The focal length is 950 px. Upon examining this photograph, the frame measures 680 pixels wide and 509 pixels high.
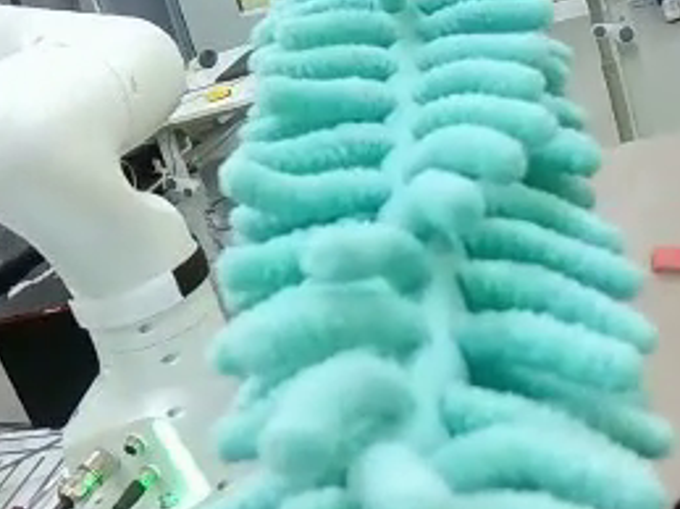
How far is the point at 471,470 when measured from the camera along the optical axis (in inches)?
3.50

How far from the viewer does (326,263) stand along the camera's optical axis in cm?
10.4

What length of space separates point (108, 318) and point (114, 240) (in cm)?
7.2

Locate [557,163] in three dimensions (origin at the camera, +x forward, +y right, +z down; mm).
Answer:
(129, 30, -12)

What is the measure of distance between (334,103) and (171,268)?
2.053ft

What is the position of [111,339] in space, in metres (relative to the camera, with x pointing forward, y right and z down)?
(0.753, -0.185, 0.071)

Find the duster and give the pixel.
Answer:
(416, 279)

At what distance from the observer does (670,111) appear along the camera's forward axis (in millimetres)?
3469

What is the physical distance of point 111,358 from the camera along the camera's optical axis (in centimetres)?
76.2

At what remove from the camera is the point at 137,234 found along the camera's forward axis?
72.7cm

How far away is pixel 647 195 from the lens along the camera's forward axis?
72.9 centimetres

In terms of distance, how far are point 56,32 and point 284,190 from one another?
64.6 centimetres

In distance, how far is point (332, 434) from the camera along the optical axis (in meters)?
0.091

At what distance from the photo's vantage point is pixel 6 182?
64.7cm
